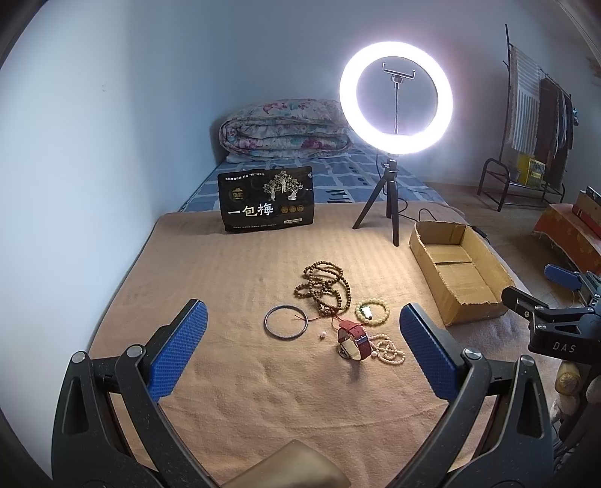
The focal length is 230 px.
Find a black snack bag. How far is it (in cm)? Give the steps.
Position in the image: (268, 198)
Edge pixels: (219, 203), (314, 194)
Apparent size = sqrt((314 - 219)^2 + (203 - 194)^2) = 95 px
True size: about 23.9 cm
Depth = focal length * true size / apparent size = 230 * 23.9 / 95 = 57.9 cm
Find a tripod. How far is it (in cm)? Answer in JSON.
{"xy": [392, 187], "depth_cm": 51.4}
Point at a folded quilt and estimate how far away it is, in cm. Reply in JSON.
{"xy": [286, 128], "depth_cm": 112.5}
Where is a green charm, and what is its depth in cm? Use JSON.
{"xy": [372, 311], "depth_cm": 37.4}
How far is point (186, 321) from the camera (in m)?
0.088
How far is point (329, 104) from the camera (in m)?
1.079
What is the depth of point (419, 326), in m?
0.086
